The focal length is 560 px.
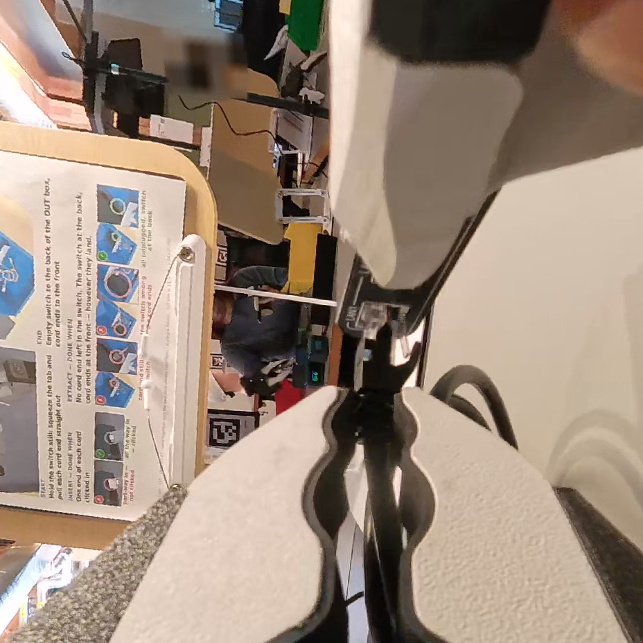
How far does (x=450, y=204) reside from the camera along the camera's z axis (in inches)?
2.85

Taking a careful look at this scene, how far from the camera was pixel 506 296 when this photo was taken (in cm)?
27.0

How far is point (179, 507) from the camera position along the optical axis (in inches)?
3.45

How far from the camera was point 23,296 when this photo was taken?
47.3 centimetres

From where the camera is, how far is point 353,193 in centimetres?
7.8

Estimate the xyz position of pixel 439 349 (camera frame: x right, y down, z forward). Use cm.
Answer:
(7.4, 1.9, 34.5)

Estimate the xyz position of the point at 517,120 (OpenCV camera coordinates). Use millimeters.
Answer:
(22, -21, 66)

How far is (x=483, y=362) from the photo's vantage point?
28.4 cm

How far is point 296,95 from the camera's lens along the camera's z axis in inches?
75.63

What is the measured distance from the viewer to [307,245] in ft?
6.345

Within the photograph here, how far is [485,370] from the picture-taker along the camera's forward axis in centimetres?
27.9
